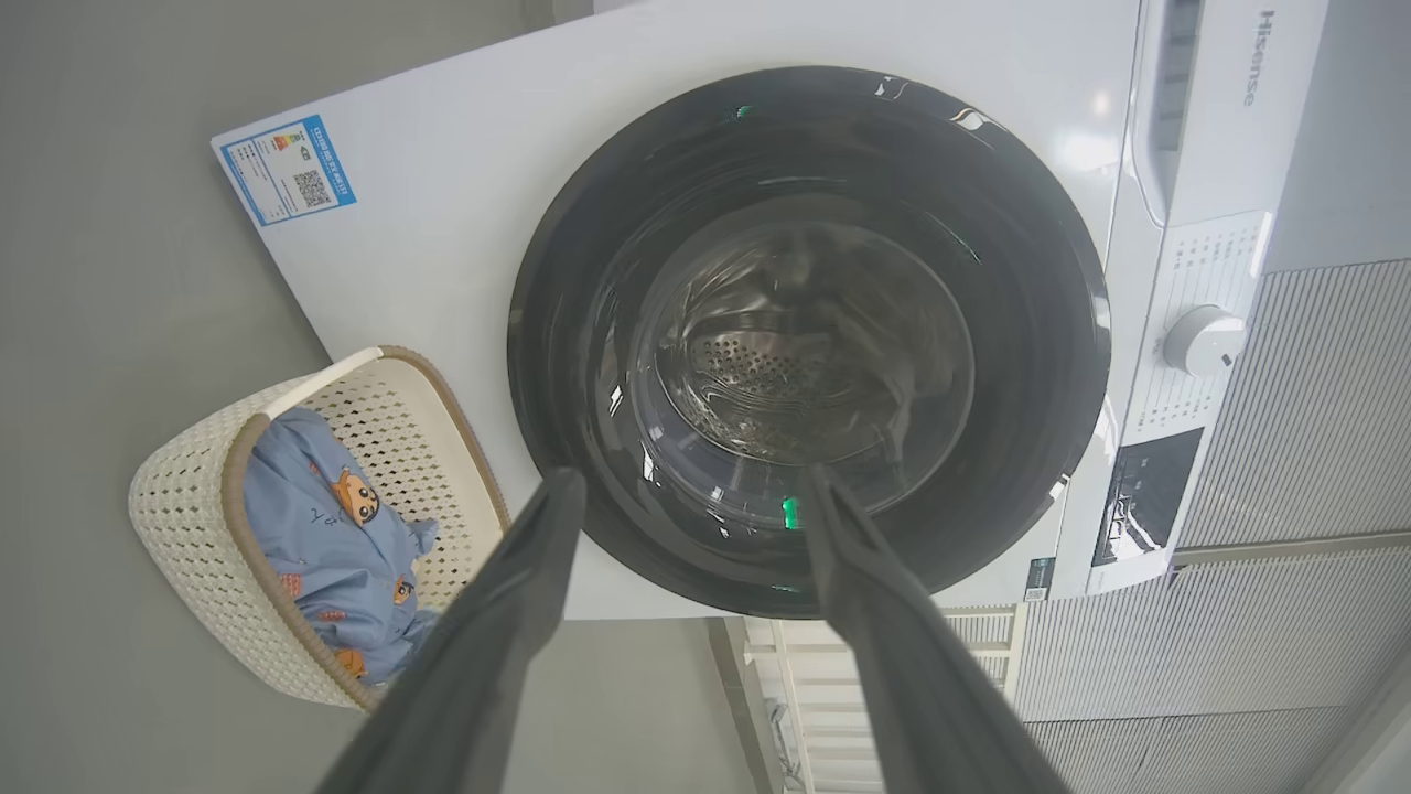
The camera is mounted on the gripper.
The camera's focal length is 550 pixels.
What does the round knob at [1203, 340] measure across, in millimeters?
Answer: 53 mm.
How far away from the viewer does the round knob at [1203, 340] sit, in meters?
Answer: 0.417 m.
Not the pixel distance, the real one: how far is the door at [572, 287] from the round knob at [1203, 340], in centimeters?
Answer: 48.9 cm.
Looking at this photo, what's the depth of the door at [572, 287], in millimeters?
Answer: 408 mm.
